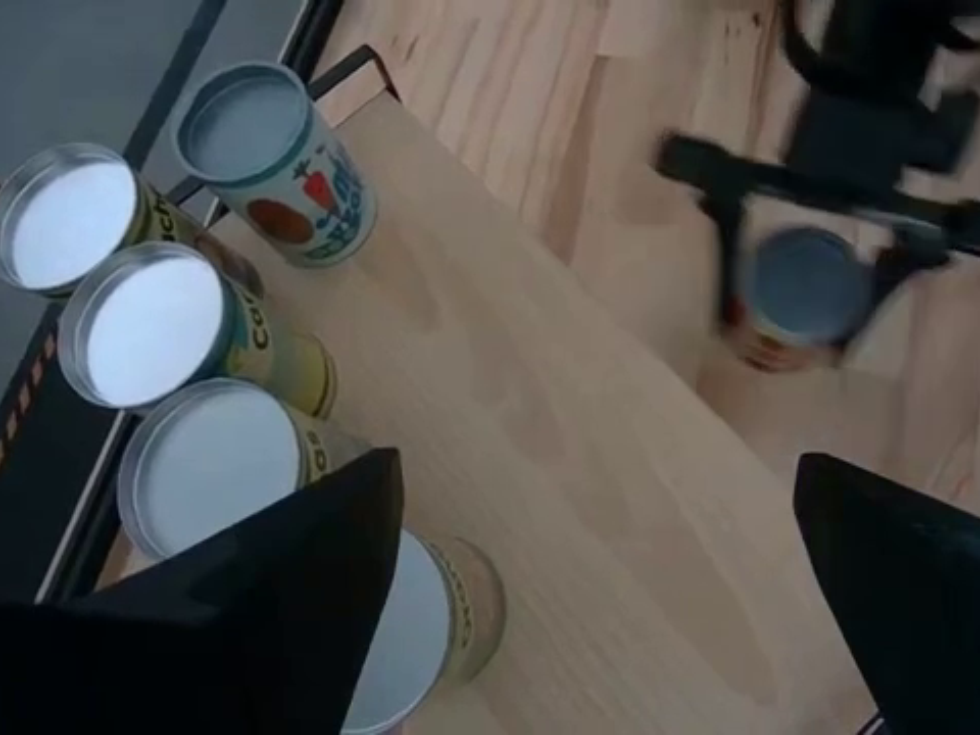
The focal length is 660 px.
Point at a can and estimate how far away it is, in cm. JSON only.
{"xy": [256, 143], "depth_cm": 28.8}
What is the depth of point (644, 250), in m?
0.499
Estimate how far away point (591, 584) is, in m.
0.293
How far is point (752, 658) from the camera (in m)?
0.278
